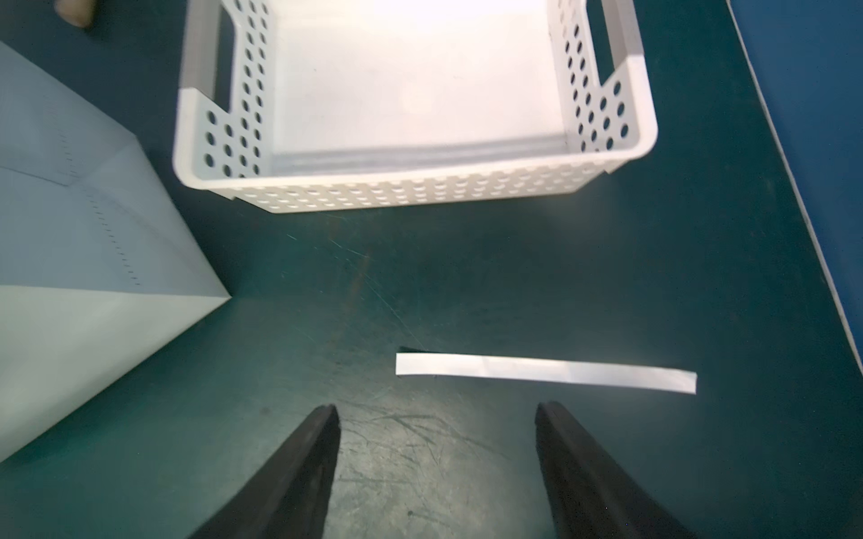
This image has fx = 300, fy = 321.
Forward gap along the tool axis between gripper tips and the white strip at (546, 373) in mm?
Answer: 118 millimetres
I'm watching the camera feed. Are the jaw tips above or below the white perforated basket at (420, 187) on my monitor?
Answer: Below
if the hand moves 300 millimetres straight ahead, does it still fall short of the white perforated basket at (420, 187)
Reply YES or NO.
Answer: NO
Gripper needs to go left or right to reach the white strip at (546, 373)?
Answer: Right
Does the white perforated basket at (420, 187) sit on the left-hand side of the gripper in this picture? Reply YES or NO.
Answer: YES
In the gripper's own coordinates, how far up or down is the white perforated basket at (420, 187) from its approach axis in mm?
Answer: Up 34 millimetres
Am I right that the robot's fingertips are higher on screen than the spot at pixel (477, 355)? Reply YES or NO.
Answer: NO
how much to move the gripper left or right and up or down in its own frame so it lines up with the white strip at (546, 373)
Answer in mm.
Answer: Right 88 millimetres; down 99 millimetres
